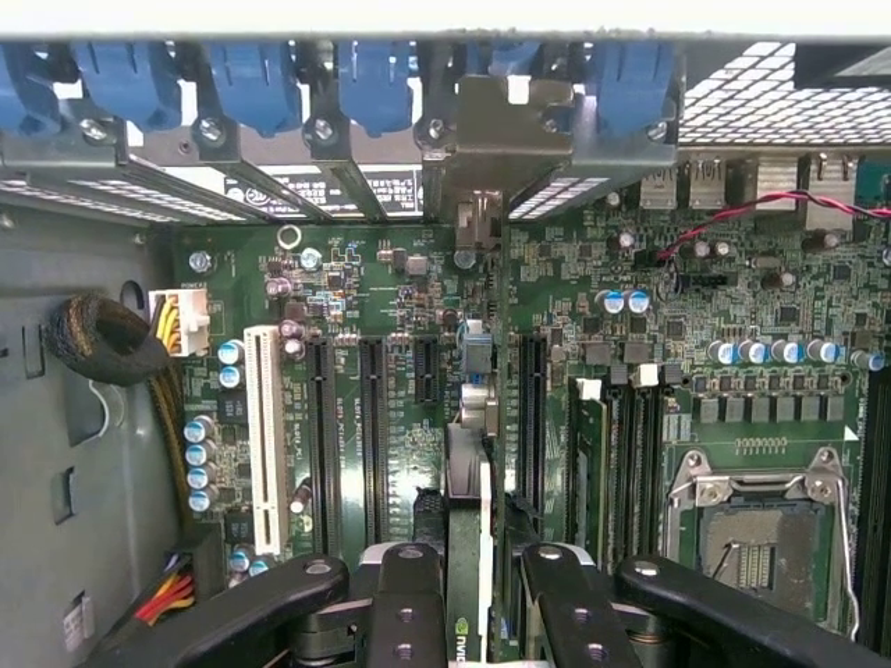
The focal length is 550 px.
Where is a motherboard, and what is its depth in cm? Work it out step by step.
Location: (650, 402)
Endpoints: (185, 448), (867, 401)
Size in pixels = sqrt((867 - 185)**2 + (448 - 401)**2) = 684 px
Real size ~ 27.3 cm
Depth = focal length * real size / size in pixels = 550 * 27.3 / 684 = 22.0 cm
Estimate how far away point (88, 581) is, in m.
0.165
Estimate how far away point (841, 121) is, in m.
0.149
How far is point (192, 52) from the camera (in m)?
0.090
